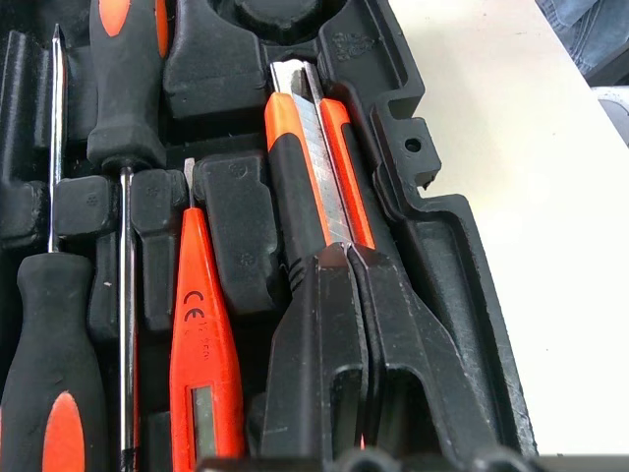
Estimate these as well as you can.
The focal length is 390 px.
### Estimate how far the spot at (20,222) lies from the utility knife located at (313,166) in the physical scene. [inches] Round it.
3

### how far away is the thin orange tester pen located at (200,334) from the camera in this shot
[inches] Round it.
4

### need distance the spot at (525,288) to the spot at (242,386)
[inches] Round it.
4

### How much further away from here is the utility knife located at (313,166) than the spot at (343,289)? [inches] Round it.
2

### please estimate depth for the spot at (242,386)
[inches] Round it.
4

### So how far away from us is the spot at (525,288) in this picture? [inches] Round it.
5

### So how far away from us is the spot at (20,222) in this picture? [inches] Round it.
4

